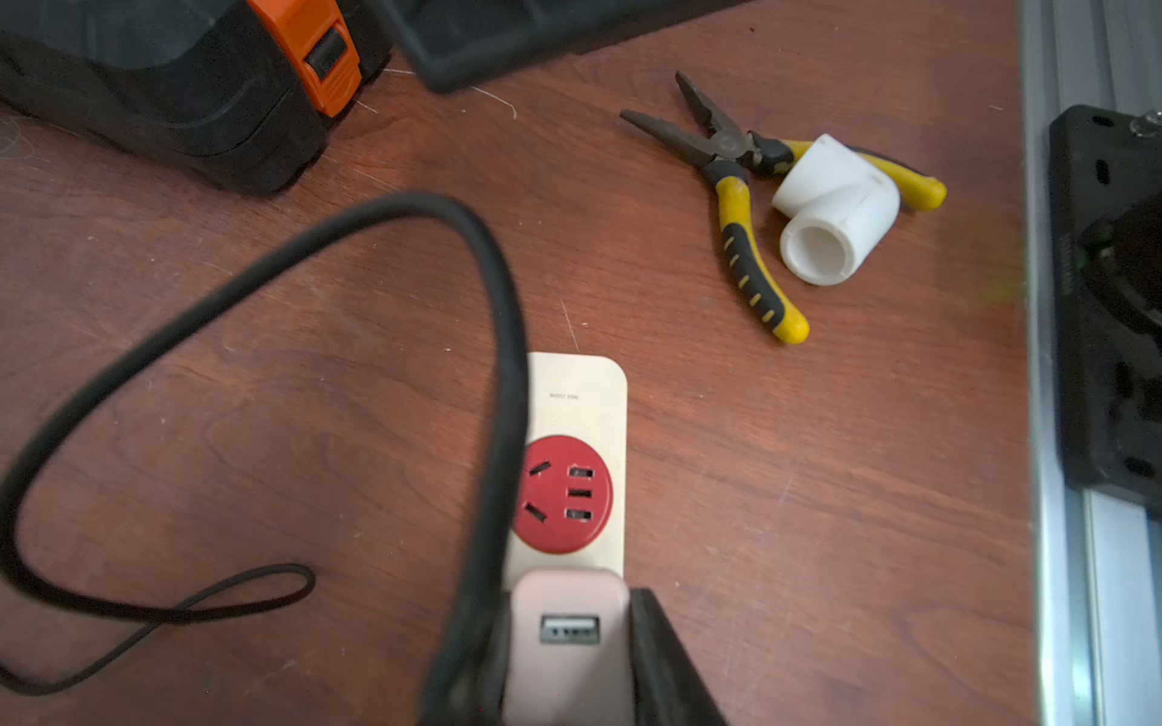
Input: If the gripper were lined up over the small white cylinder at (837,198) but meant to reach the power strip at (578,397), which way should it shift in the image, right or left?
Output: left
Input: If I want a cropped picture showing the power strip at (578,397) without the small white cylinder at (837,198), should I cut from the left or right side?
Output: right
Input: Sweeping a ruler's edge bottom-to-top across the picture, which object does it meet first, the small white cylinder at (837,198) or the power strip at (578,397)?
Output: the power strip
